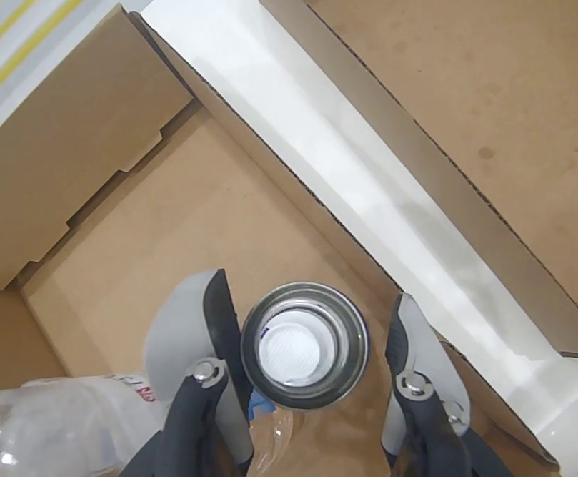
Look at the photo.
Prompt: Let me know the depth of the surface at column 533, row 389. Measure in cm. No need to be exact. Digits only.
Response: 16

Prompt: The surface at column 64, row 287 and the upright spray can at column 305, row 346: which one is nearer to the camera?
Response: upright spray can at column 305, row 346

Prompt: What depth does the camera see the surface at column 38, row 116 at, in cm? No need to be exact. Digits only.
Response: 22

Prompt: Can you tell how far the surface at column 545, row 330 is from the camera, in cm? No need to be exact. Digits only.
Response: 16

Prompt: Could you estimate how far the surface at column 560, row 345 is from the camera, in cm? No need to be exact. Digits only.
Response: 16

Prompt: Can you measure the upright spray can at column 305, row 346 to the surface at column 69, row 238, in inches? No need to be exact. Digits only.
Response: 10

